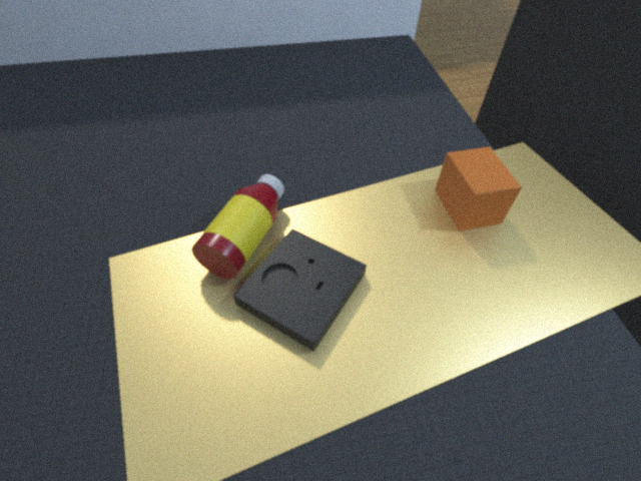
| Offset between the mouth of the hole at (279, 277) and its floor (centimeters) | 0.5 cm |
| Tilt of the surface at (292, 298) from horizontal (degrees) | 0 degrees |
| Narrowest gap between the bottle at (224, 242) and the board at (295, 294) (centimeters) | 1.0 cm |
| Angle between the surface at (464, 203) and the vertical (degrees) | 0 degrees |
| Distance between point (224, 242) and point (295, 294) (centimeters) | 8.0 cm |
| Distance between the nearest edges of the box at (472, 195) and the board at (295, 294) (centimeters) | 12.2 cm |
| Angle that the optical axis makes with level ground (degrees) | 51 degrees |
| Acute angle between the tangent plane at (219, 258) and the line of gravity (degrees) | 1 degree |
